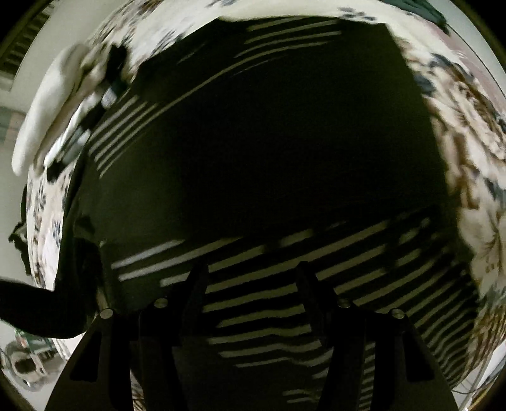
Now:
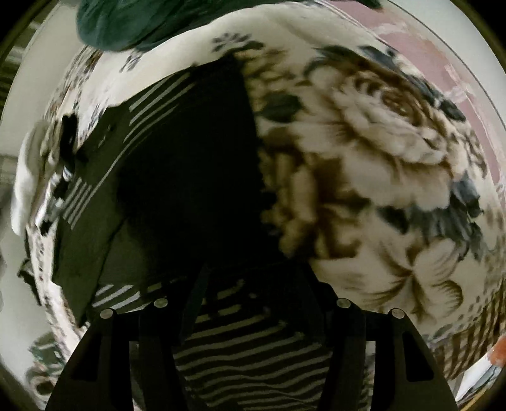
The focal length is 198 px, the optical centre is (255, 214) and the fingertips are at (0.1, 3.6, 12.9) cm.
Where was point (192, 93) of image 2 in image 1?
[342, 39]
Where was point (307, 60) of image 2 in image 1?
[428, 58]
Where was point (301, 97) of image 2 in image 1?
[433, 82]
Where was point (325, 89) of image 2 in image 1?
[445, 84]
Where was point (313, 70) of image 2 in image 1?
[434, 66]
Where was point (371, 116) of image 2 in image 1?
[471, 114]
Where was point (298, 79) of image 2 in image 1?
[427, 68]
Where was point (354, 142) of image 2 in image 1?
[467, 127]
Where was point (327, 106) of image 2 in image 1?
[449, 96]
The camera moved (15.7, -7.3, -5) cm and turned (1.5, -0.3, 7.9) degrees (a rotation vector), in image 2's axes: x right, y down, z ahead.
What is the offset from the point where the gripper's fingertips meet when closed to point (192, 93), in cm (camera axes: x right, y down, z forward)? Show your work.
In image 1: (342, 39)
Lens distortion: too large to triangulate
Estimated depth ≈ 20.9 cm
Right of the camera ≈ -8.1 cm
Down from the camera ≈ -15.4 cm
Offset = (right, down, depth) - fingertips = (-8.1, -15.4, 20.9) - (0.1, 3.6, 12.9) = (-8.2, -19.0, 8.0) cm
Between the fingers? no
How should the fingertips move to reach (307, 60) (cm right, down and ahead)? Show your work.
In image 1: (428, 58)
Lens distortion: too large to triangulate
Estimated depth ≈ 18.0 cm
Right of the camera ≈ 6.4 cm
Down from the camera ≈ -18.7 cm
Offset = (right, down, depth) - fingertips = (6.4, -18.7, 18.0) - (0.1, 3.6, 12.9) = (6.3, -22.3, 5.1) cm
Between the fingers? no
